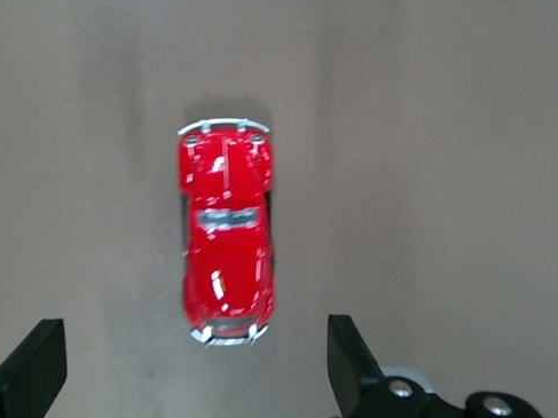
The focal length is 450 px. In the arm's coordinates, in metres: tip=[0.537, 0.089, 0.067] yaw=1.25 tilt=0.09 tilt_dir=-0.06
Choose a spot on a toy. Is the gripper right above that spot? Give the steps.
Toy: pixel (227, 236)
Going straight down, the gripper lands at: (202, 278)
Offset right in the picture ≈ 0.012 m
Offset up in the picture ≈ 0.020 m
Picture right, in the arm's axes = (cos(yaw), sin(yaw)) = (cos(1.25), sin(1.25)) = (0.315, 0.949)
Picture up, in the arm's axes = (-sin(yaw), cos(yaw)) = (-0.949, 0.315)
Move = offset right × picture right + offset up × picture up = 0.012 × (0.315, 0.949) + 0.020 × (-0.949, 0.315) = (-0.015, 0.018) m
New position = tip + move = (0.537, 0.089) + (-0.015, 0.018) = (0.522, 0.107) m
Length of the move = √((-0.015)² + 0.018²) = 0.023 m
Lined up (within 0.02 m)? 0.023 ≥ 0.02, so no
